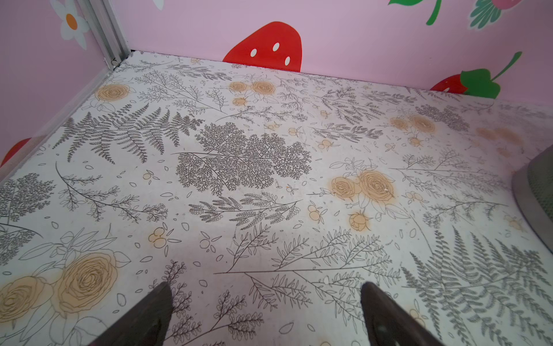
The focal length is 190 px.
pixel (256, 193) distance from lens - 0.198 meters
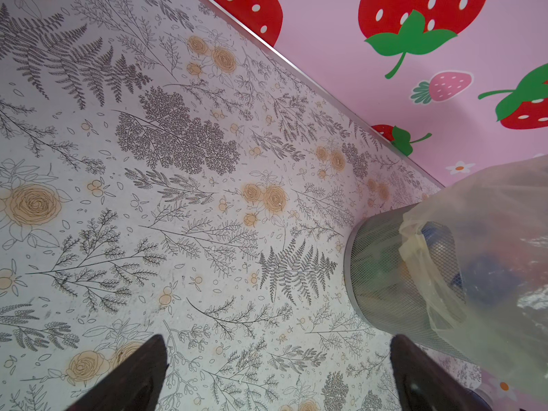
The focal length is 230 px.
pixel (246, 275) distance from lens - 0.325 meters
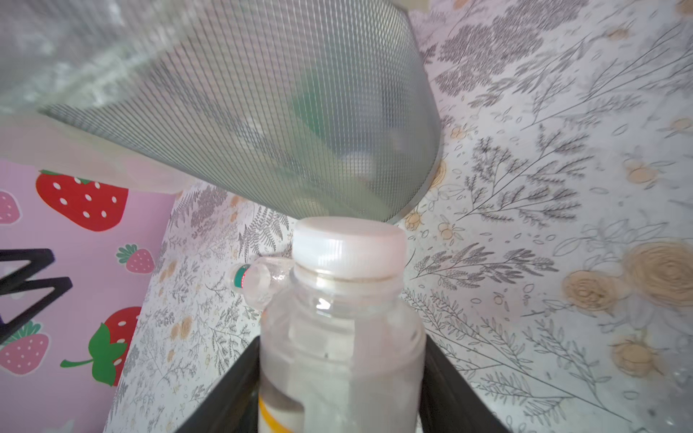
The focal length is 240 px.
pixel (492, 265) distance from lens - 0.214 meters
